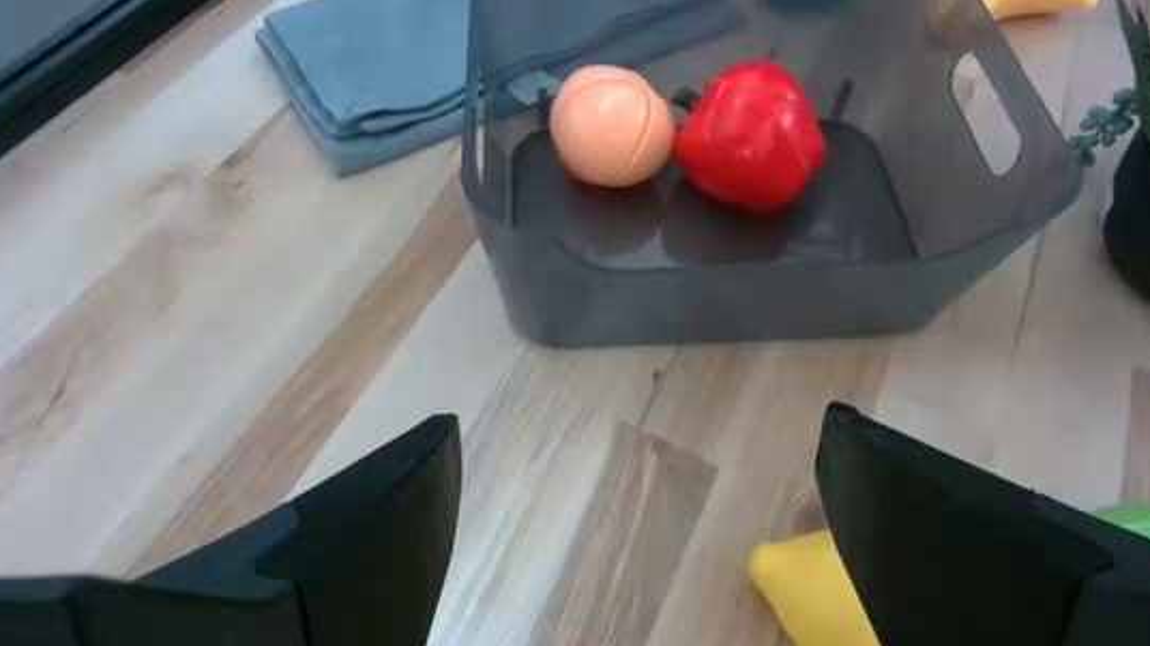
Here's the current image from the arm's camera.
Input: Width across the red pepper seen at (752,142), please. I need it in centimetres. Format: JSON
Output: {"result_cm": 5.6}
Input: Please estimate how far the blue cloth seen at (365,46) lies from the yellow toy lemon seen at (801,578). I need it in centimetres. Format: JSON
Output: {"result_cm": 31.2}
